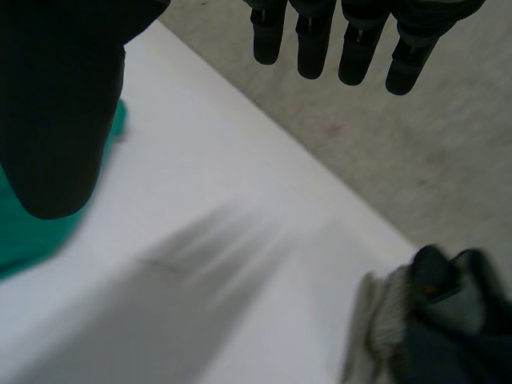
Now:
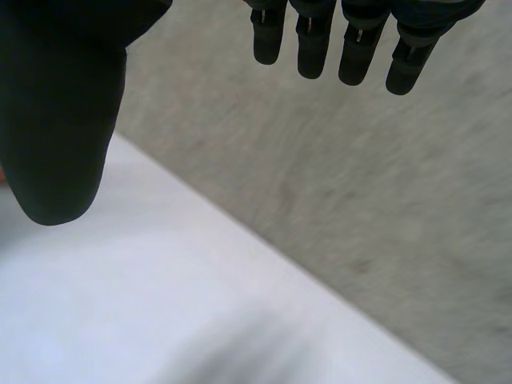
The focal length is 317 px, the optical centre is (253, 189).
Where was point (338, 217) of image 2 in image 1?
[321, 87]
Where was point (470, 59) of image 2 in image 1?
out of view
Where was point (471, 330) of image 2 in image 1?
[402, 182]
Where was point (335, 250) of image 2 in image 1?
[314, 116]
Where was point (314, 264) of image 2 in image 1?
[294, 127]
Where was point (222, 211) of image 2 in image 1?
[219, 74]
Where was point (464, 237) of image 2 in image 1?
[416, 112]
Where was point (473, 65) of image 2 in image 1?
out of view
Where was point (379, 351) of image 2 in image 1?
[334, 190]
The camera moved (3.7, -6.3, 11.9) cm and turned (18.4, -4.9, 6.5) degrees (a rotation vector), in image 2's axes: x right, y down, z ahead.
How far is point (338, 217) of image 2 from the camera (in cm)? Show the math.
Same point in image 1: (321, 87)
Lens distortion: small
With the camera's turn undone = (321, 87) rotated by (-18.4, 4.9, -6.5) degrees = (340, 183)
Shift in y = 183 - 217 = -34 px
Pixels from centre = 183 - 189 = -6 px
Depth = (focal length * move down - pixels from centre * move ahead) / shift = (317 * (-6.3) - (-6) * 11.9) / (-34) = (-1997.1 - (-71.4)) / (-34) = -1925.7 / (-34) = 56.6 cm
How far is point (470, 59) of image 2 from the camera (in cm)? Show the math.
Same point in image 1: out of view, so can't triangulate
Depth ~ 45.5 cm
